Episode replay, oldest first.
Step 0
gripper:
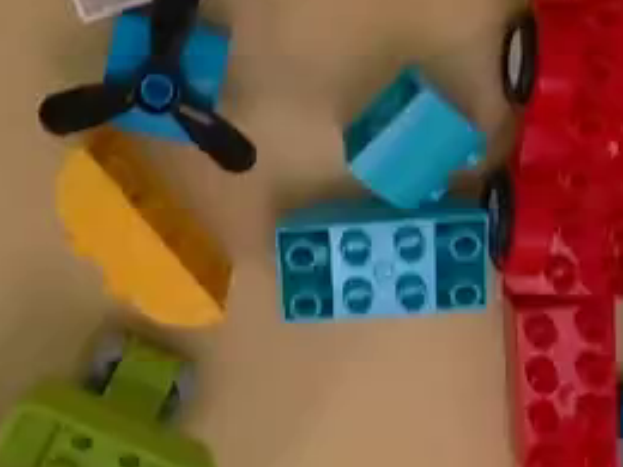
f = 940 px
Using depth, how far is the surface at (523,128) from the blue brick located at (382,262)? About 2.3 inches.
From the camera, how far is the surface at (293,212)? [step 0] About 11.6 inches.
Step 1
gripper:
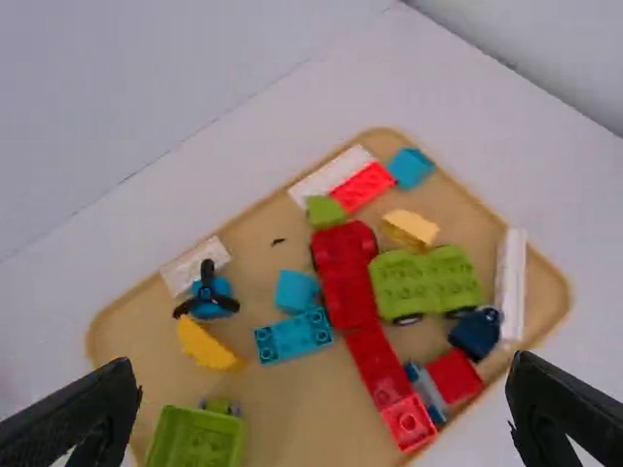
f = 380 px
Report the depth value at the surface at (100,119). About 14.4 inches.
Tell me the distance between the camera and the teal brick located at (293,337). About 12.6 inches.
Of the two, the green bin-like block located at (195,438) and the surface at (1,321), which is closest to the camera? The green bin-like block located at (195,438).
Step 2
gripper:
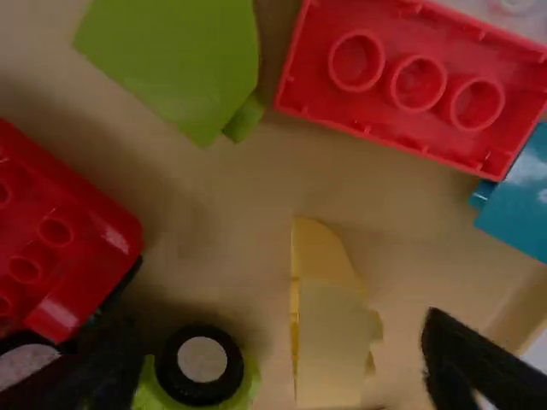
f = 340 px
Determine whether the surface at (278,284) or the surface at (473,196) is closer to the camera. The surface at (473,196).
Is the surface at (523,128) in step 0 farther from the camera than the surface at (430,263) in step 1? No.
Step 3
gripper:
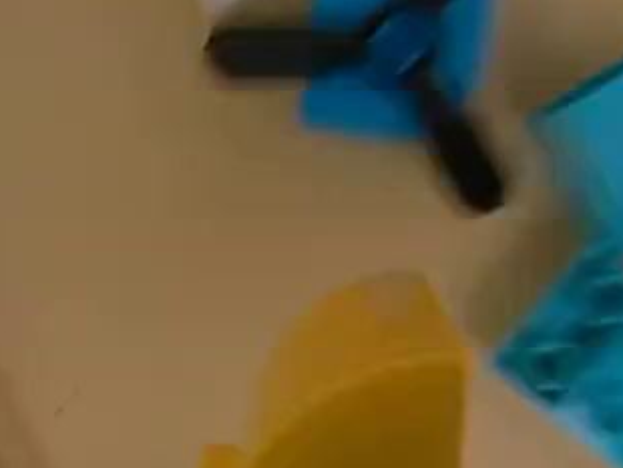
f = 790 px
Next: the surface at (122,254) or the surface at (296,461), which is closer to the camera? The surface at (296,461).
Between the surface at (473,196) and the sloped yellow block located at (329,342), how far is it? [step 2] About 2.3 inches.
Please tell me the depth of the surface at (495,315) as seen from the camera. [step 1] About 11.9 inches.
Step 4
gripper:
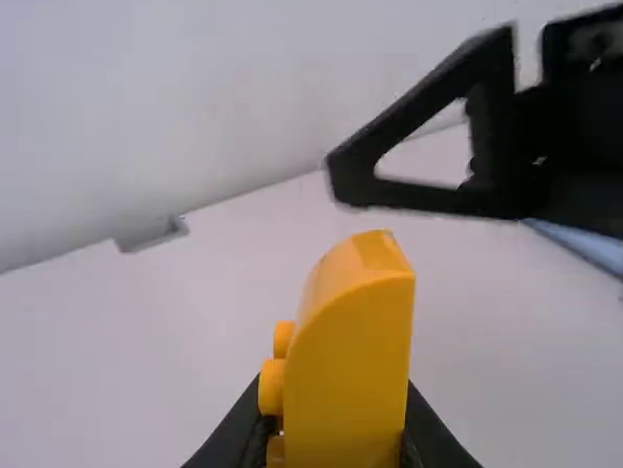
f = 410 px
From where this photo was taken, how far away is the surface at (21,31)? About 11.5 inches.
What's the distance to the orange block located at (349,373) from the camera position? About 2.5 inches.
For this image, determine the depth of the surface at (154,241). About 15.7 inches.
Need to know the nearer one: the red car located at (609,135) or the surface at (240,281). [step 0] The red car located at (609,135).
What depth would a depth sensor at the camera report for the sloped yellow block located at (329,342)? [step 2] About 3.6 inches.
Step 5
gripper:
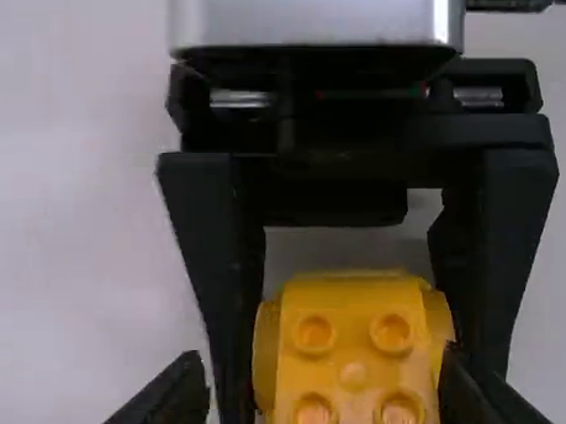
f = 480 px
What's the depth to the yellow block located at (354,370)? About 4.1 inches.
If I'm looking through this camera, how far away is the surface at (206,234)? About 4.8 inches.
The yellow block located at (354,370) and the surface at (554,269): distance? About 4.3 inches.
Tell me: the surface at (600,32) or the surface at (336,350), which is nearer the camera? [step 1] The surface at (336,350).
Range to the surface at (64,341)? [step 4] About 12.0 inches.
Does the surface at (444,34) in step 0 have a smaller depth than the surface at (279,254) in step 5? No.
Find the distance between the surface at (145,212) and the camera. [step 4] About 16.9 inches.
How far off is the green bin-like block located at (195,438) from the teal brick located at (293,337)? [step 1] About 4.2 inches.
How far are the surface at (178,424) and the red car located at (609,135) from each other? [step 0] About 6.7 inches.
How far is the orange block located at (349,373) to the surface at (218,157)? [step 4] About 16.3 inches.
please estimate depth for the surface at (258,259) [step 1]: About 14.8 inches.
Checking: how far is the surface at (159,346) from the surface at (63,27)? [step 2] About 4.4 inches.
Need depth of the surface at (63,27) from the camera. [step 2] About 3.3 inches.
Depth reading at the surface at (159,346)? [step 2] About 5.2 inches.
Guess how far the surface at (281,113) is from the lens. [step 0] About 11.2 inches.
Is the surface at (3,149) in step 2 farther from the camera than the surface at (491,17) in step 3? No.
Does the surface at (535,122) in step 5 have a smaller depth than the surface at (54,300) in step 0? Yes.
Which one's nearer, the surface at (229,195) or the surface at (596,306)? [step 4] The surface at (596,306).
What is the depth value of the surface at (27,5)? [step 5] About 14.5 inches.
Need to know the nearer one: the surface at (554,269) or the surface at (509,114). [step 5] The surface at (509,114).
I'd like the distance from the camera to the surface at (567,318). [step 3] About 6.4 inches.
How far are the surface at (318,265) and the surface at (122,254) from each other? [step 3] About 1.8 inches.
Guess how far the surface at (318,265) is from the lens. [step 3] About 7.1 inches.
